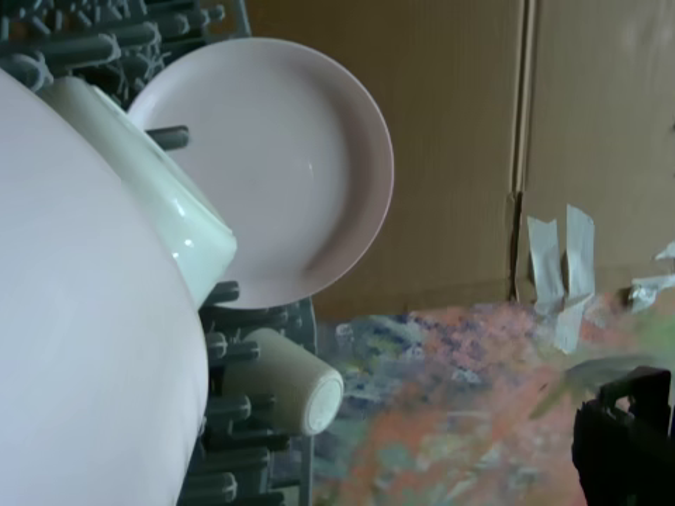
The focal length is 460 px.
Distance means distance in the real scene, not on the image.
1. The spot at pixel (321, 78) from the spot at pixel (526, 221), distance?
56.8 cm
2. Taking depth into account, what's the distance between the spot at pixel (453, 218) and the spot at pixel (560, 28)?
31.3 cm
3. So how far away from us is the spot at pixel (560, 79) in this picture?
65.4 cm
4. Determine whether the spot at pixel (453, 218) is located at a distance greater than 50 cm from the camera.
Yes
